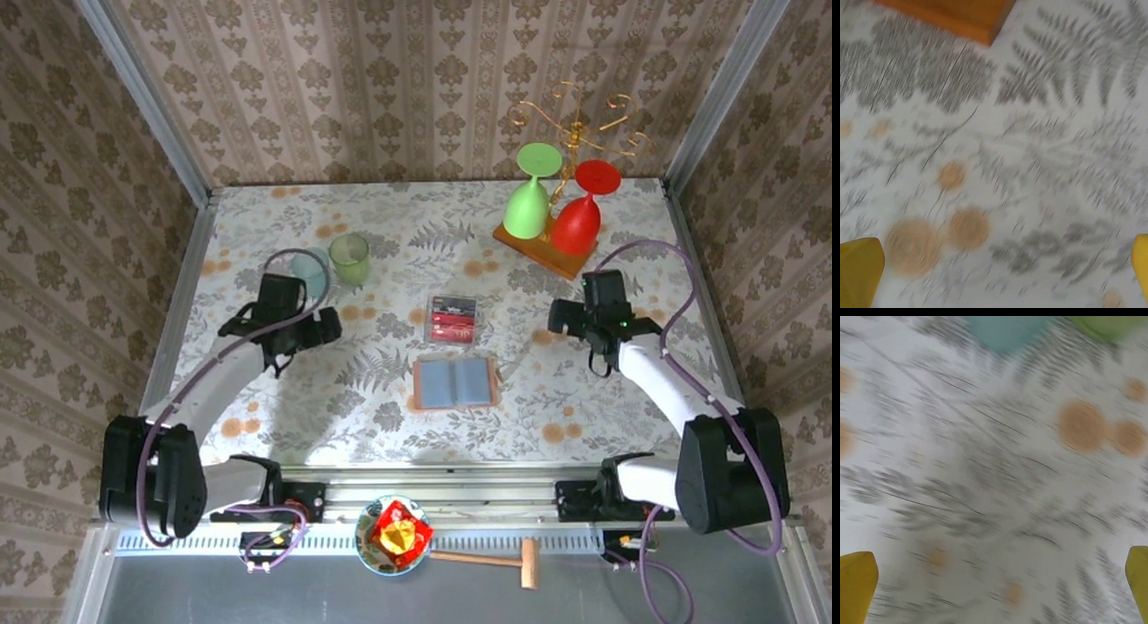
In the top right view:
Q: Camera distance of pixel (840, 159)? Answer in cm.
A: 19.2 centimeters
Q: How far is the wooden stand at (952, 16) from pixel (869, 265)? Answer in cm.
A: 17.7 centimeters
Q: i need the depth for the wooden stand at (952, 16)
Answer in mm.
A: 190 millimeters
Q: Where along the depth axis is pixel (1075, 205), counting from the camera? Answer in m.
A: 0.171 meters
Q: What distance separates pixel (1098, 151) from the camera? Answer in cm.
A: 17.8 centimeters
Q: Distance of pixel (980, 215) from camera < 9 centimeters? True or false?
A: False
